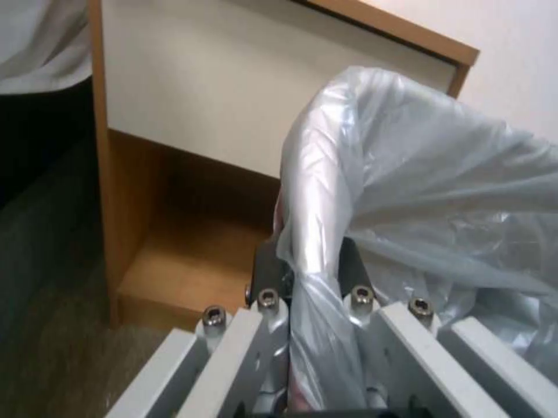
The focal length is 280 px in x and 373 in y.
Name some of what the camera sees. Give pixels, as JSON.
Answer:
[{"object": "bag", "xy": [407, 192]}]

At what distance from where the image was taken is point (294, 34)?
29.3 centimetres

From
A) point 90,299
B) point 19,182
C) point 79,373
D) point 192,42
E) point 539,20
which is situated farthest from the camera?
point 539,20

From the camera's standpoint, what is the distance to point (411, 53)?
29.8 centimetres

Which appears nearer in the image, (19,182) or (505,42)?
(19,182)

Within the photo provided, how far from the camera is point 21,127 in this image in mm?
331

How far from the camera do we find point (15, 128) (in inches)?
12.67

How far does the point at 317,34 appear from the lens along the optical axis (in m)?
0.292

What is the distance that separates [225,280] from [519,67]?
734 millimetres

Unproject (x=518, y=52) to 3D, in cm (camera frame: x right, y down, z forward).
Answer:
(53.0, -26.4, 62.0)

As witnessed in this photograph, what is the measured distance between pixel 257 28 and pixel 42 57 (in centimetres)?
23.6

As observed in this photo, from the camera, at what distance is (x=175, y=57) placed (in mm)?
305

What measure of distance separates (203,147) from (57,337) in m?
0.337

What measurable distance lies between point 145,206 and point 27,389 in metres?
0.248

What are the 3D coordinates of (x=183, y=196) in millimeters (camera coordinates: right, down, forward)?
(-215, -26, 640)

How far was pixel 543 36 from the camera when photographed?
0.611m

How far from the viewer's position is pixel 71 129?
437 millimetres

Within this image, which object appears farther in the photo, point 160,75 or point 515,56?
point 515,56
